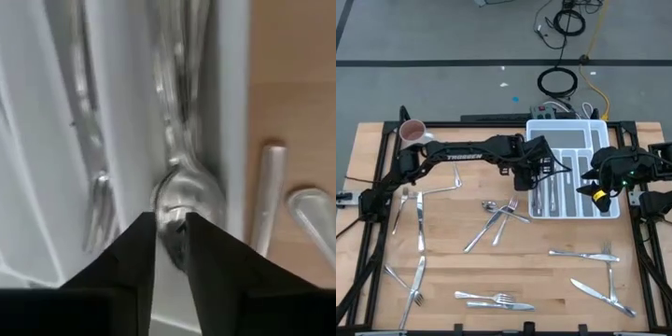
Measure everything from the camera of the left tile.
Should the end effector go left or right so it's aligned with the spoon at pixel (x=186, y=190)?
My answer: right.
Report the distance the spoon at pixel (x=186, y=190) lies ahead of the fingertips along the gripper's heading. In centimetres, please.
I'd say 5.3 cm.
